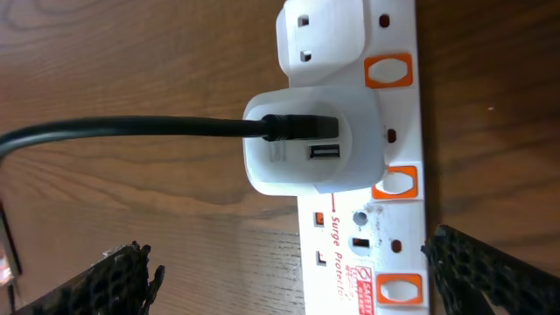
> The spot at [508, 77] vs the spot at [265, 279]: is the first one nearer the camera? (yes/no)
Yes.
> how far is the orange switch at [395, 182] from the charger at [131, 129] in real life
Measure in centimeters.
12.0cm.
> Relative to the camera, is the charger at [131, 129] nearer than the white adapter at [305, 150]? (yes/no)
Yes.
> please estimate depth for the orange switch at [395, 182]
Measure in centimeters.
14.0cm.
